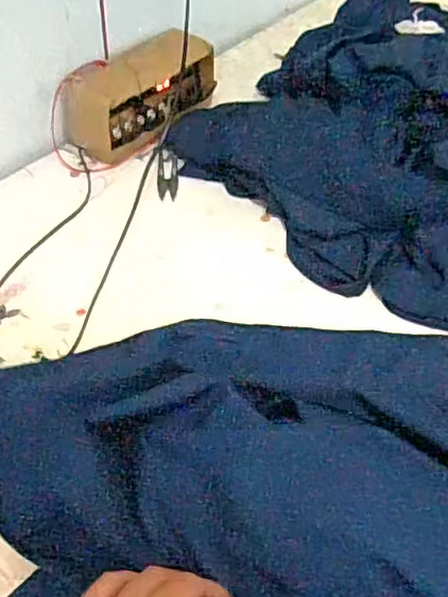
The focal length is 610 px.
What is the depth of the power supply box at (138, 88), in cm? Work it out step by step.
Opposite edges: (62, 132), (214, 62)
Physical span ≈ 19.5 cm
Span in pixels = √((214 − 62)² + (132 − 62)²) = 167 px
Distance = focal length × physical span / span in pixels = 610 × 19.5 / 167 = 71.2 cm
